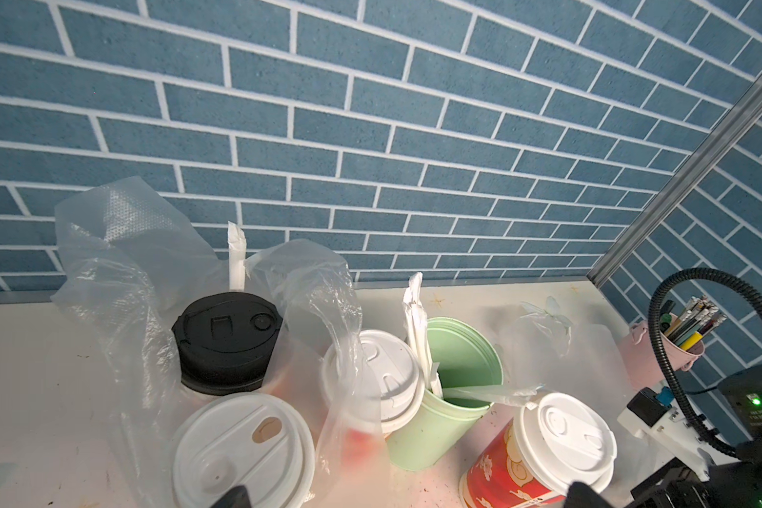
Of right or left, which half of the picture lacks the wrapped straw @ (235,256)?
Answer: right
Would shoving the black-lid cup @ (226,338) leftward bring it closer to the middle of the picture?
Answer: no
